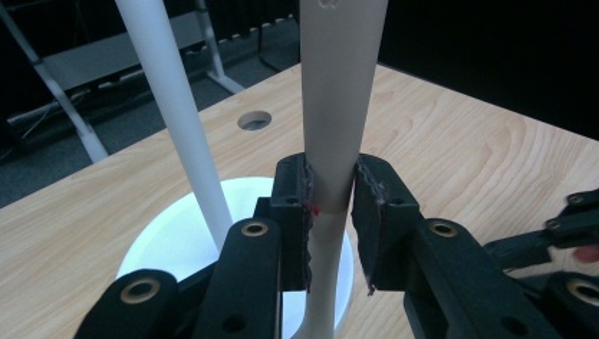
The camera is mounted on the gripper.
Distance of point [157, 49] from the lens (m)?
0.151 meters, roughly.
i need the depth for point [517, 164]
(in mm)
351 millimeters.
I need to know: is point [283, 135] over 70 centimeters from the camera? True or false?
false
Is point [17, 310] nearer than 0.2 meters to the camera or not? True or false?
false
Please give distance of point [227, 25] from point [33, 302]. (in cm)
About 221.9 centimeters.
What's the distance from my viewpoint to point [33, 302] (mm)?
279 millimeters or so.
